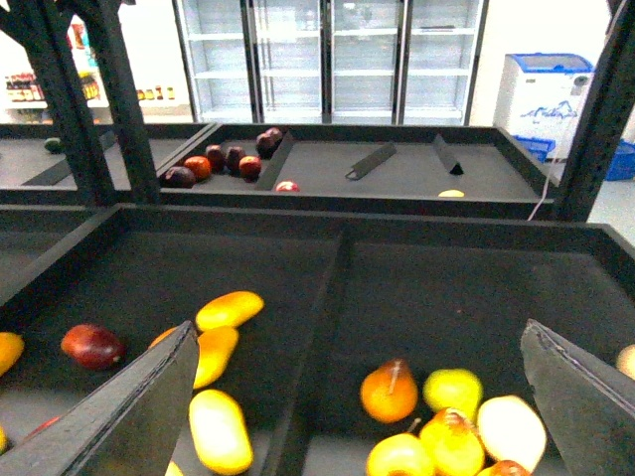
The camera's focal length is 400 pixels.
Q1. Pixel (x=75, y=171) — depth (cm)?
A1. 99.2

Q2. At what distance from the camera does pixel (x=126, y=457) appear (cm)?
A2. 7.1

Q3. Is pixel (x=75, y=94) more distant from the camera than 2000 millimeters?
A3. Nope.

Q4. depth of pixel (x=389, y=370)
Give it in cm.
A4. 56.9

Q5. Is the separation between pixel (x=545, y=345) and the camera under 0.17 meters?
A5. Yep.

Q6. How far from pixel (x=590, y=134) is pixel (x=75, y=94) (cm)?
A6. 114.1

